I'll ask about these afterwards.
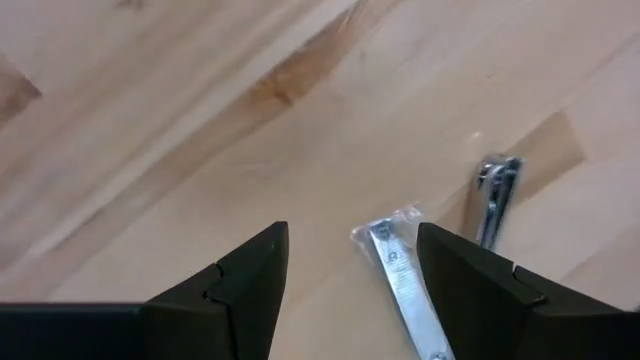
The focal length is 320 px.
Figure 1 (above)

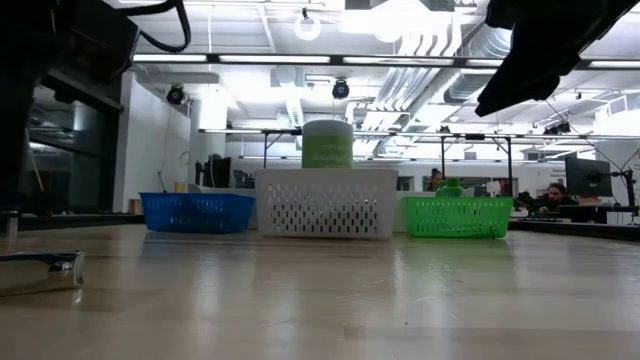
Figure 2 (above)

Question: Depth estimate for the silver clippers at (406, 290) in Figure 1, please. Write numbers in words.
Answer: One hundred fifty-three millimetres

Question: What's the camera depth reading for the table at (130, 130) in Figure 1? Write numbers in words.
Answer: One hundred twenty-six millimetres

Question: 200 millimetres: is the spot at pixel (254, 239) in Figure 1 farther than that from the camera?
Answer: No

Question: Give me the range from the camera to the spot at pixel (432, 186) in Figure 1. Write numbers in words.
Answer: One hundred fifty-three millimetres

